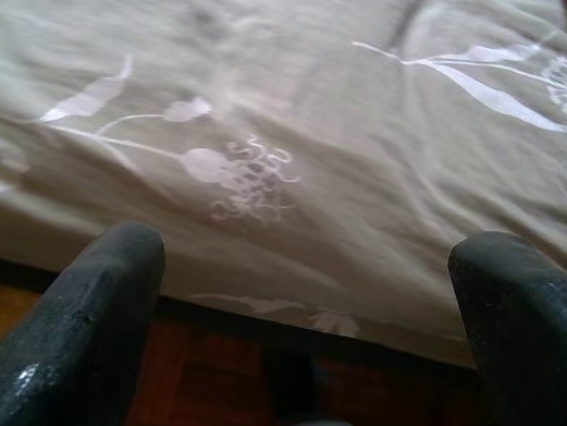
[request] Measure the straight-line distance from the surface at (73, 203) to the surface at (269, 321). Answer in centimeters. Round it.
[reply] About 19 cm.
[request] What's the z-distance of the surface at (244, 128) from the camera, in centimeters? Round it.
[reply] Around 29 cm.
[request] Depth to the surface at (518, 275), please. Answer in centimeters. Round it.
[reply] About 8 cm.
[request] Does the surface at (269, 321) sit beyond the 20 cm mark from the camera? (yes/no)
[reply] Yes
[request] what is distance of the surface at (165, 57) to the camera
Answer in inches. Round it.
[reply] That's 12 in.
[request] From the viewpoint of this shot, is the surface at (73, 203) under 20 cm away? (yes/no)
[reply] No
